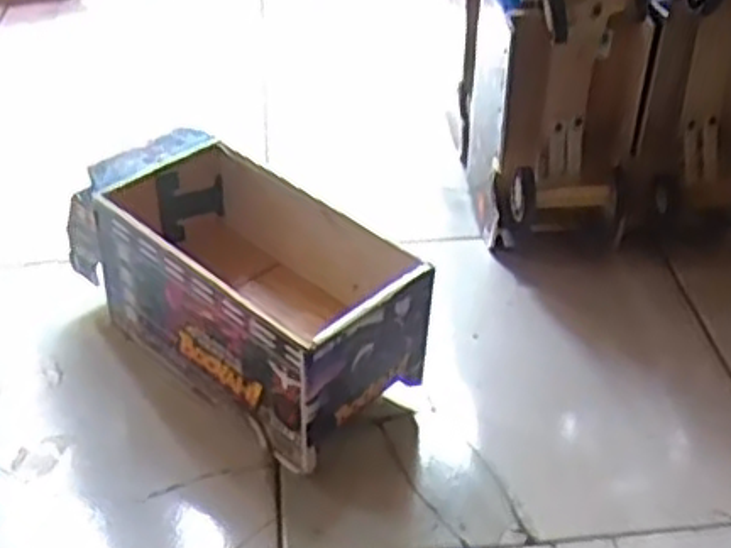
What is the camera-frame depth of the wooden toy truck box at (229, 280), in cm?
81.7
